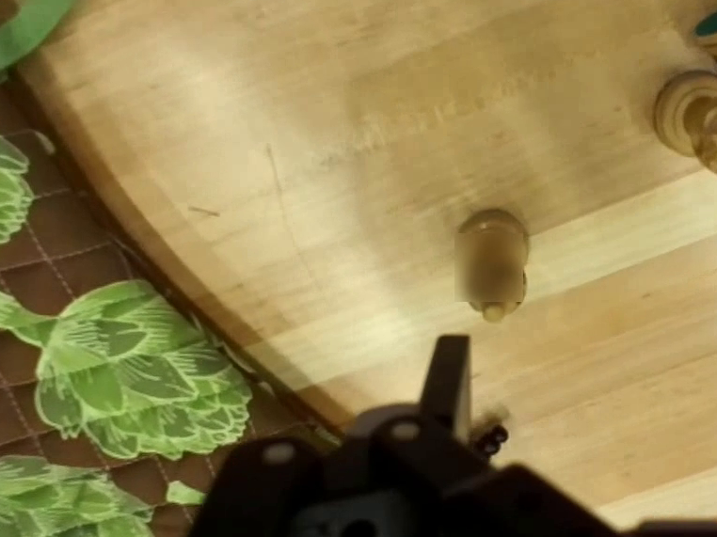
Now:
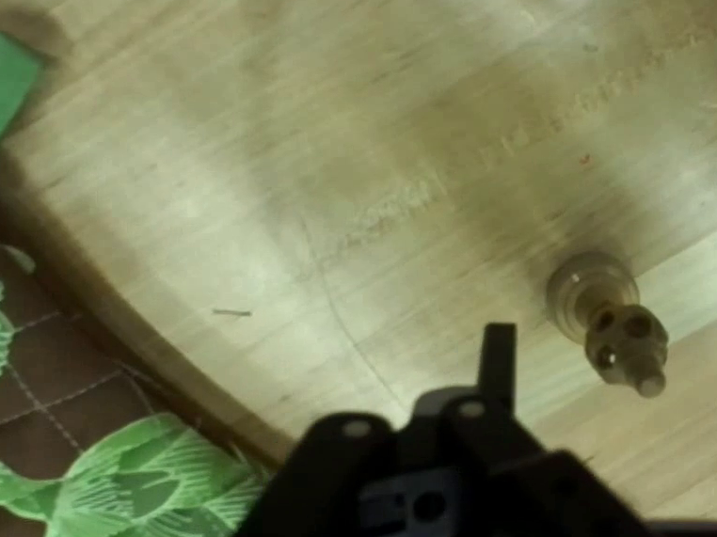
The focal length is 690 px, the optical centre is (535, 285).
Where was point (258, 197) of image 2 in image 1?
[235, 123]
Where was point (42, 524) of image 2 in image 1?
[39, 349]
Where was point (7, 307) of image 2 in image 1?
[30, 178]
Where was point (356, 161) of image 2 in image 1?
[316, 107]
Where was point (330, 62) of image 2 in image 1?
[305, 25]
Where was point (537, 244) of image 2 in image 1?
[454, 197]
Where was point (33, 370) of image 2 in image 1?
[45, 230]
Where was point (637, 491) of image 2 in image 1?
[511, 408]
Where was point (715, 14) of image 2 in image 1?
[619, 34]
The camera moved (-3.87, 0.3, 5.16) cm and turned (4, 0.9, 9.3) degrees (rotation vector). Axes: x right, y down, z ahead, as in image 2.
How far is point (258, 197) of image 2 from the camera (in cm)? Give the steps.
In image 1: (235, 123)
Lens distortion: small
With the camera's turn undone = (235, 123) rotated by (-4, -0.9, -9.3) degrees = (207, 223)
Parallax in x = 207 − 258 = -51 px
Pixels from centre = 207 − 535 = -328 px
Depth = (focal length × move right − pixels from centre × move ahead) ÷ parallax = (690 × (-3.87) − (-328) × 5.16) ÷ (-51) = (-2670.3 − (-1692.48)) ÷ (-51) = -977.82 ÷ (-51) = 19.2 cm
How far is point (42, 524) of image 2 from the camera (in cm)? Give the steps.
In image 1: (39, 349)
Lens distortion: small
With the camera's turn undone = (39, 349) rotated by (-4, -0.9, -9.3) degrees = (37, 481)
Parallax in y = 481 − 524 = -43 px
Pixels from centre = 481 − 285 = 196 px
Depth = (focal length × move down − pixels from centre × move ahead) ÷ parallax = (690 × 0.3 − 196 × 5.16) ÷ (-43) = (207 − 1011.36) ÷ (-43) = -804.36 ÷ (-43) = 18.7 cm
